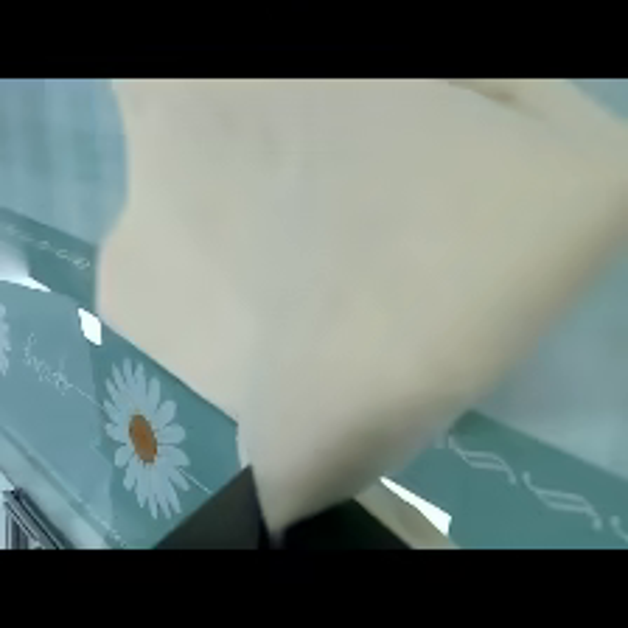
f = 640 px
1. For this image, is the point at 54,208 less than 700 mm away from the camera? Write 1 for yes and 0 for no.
1
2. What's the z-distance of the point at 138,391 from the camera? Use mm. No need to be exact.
approximately 487 mm
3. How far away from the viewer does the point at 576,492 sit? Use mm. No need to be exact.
approximately 243 mm
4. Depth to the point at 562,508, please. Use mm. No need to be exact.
approximately 248 mm
